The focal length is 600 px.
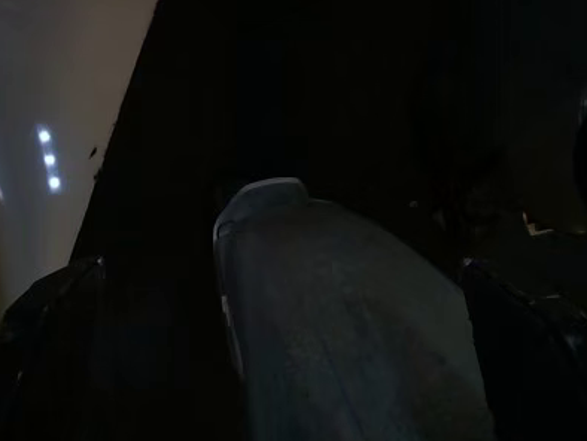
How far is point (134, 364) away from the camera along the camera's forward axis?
0.618 metres

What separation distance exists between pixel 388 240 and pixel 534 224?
0.299m

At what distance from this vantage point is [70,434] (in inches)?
3.39

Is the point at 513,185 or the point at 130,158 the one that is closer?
the point at 513,185

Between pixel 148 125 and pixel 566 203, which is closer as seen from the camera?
pixel 566 203

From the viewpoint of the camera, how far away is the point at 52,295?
8.5 cm

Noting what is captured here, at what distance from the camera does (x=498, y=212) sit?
0.634 m

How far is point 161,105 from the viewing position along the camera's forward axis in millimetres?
589

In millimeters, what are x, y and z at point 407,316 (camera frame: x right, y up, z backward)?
(26, -22, -139)

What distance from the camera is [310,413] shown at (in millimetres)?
121

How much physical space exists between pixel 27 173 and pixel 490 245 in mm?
498

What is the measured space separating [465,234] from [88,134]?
1.353 feet

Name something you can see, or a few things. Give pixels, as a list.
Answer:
- black floor mat [356, 43]

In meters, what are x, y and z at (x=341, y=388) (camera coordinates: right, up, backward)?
(0.010, -0.034, -0.122)

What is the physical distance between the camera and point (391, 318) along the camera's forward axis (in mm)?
138

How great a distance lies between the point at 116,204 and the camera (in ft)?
1.955

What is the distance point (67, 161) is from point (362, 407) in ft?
1.725

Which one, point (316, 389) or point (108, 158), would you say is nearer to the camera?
point (316, 389)
